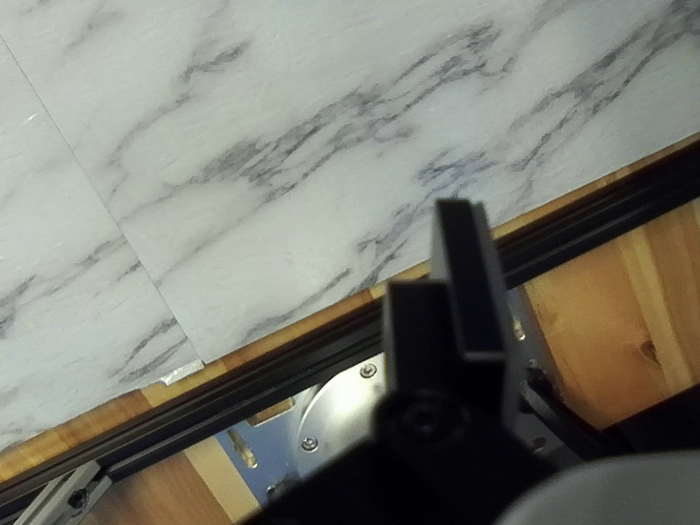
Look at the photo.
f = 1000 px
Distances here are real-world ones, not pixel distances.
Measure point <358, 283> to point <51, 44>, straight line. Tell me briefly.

0.196 m or so.

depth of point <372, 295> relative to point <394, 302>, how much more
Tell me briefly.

It's 0.405 m deeper.

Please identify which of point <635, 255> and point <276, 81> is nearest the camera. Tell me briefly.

Point <276, 81> is in front.

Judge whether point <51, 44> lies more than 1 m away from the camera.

no

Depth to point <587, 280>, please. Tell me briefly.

Its depth is about 0.565 m.

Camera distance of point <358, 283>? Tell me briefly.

Depth: 0.530 m.

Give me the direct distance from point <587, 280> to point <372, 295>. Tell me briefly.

It comes to 0.124 m.

